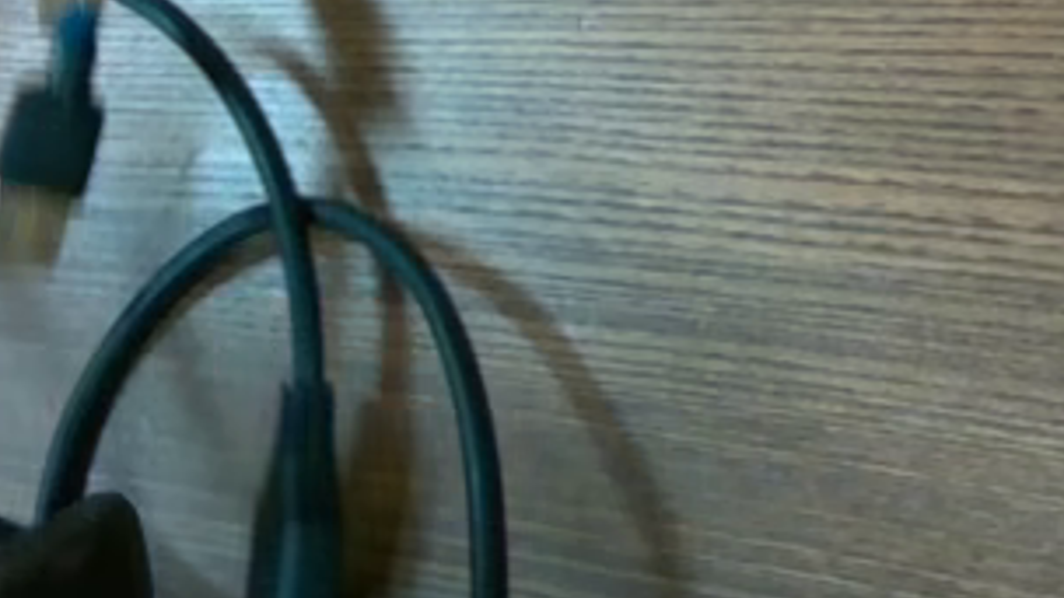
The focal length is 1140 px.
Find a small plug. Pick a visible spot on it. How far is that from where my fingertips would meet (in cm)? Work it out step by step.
Where the fingertips would meet: pixel (646, 558), depth ≈ 9.5 cm
Small plug: pixel (50, 138), depth ≈ 24.2 cm
Forward = object depth − fingertip depth = 24.2 − 9.5 = 14.7 cm
Right of the fingertips ≈ -12.8 cm
Down from the fingertips ≈ -3.6 cm
Total distance = √(forward² + right² + down²) = √(14.7² + (-12.8)² + (-3.6)²) = 19.8 cm
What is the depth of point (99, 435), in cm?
22.7
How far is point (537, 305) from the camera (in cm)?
20.5
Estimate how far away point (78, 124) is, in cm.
24.1
